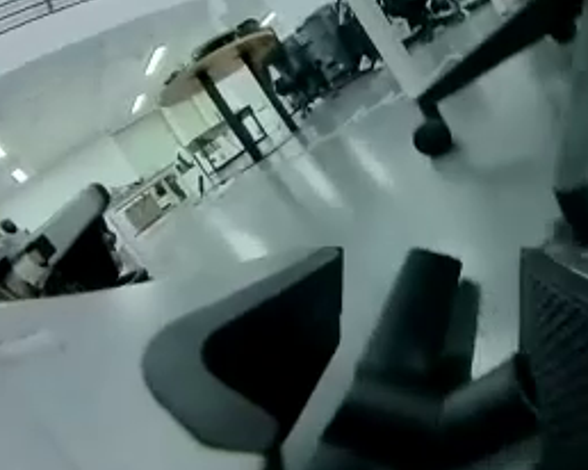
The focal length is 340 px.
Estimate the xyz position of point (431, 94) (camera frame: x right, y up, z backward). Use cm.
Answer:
(18.8, 18.9, -43.2)

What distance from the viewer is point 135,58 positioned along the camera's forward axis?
211.63 inches

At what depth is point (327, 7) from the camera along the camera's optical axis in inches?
141.14

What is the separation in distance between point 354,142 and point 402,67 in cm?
26.4

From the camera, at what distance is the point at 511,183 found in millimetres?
322

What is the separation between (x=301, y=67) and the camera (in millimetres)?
3173

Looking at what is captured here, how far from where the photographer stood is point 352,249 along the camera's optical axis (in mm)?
480

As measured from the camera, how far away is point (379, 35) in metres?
0.797

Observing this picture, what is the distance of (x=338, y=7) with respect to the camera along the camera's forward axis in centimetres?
348.4

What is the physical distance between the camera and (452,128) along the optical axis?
549mm

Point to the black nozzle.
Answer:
[384,393]

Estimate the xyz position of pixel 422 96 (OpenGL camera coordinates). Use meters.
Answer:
(0.180, 0.192, -0.450)
